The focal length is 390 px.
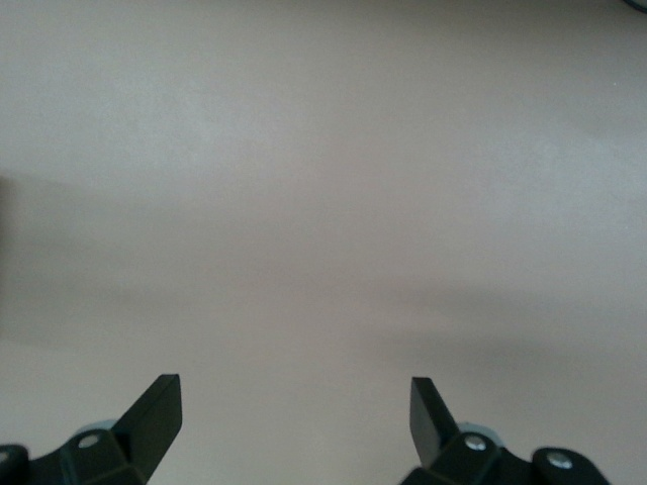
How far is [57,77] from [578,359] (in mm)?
830

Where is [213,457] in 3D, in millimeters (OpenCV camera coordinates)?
(-171, 326, 592)

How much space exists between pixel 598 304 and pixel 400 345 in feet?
0.933

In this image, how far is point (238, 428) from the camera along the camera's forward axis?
0.585 meters

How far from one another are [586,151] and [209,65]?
20.45 inches

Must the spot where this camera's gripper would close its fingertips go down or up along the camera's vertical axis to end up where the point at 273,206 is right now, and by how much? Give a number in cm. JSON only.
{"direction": "up", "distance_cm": 11.2}

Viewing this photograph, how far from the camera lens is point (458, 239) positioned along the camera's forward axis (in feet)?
1.776

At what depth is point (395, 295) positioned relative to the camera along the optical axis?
0.553 meters

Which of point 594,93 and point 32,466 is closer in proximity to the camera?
point 32,466

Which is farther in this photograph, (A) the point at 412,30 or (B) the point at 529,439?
(B) the point at 529,439

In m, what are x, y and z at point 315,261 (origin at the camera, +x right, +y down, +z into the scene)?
(-0.014, 0.024, 0.550)

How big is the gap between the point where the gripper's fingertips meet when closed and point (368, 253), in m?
0.392

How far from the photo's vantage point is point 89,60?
0.524 m

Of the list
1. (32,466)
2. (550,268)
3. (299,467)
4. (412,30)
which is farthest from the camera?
(299,467)

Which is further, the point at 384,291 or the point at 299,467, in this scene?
the point at 299,467

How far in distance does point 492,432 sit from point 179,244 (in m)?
0.534

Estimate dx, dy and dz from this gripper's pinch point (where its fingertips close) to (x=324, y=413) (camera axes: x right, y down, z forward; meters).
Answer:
(0.008, 0.192, 0.415)

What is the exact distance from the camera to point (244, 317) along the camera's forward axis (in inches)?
22.16

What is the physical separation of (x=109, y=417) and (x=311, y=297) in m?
0.362

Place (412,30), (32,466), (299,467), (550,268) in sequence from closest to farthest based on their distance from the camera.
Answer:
(32,466), (412,30), (550,268), (299,467)

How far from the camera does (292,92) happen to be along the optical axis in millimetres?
523

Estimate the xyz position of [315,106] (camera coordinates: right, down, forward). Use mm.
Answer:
(-14, -185, 524)

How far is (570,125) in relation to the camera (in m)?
0.518

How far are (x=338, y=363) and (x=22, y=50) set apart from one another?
2.009 ft

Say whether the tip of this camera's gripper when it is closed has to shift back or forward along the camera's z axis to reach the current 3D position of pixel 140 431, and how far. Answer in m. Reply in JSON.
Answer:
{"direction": "back", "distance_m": 0.047}

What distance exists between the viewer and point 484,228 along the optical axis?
1.766 feet

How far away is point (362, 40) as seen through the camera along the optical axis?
512mm
